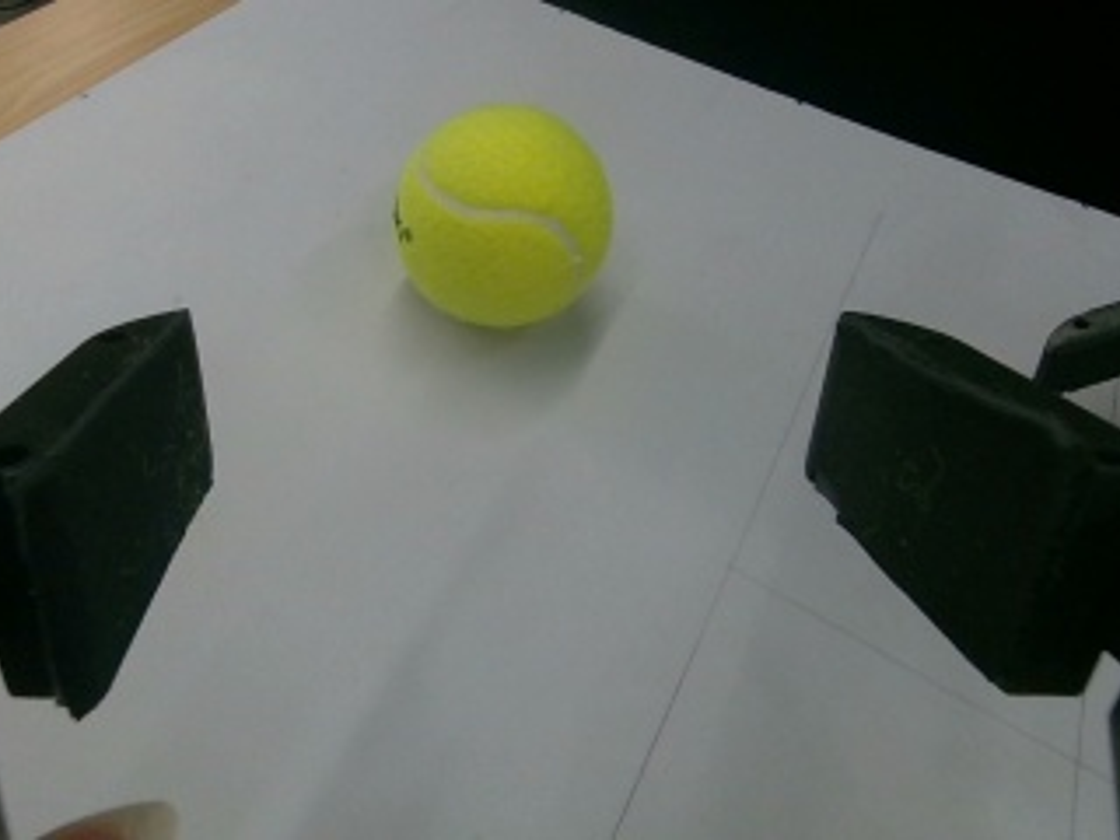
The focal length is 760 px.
Does a 0.03 meters opening suffice to grasp the tennis ball at x=505, y=190 across its width? (Y/N)
Answer: N
If I'm looking through this camera, how far away is the tennis ball at x=505, y=190? I need it in meters.
Answer: 0.203 meters
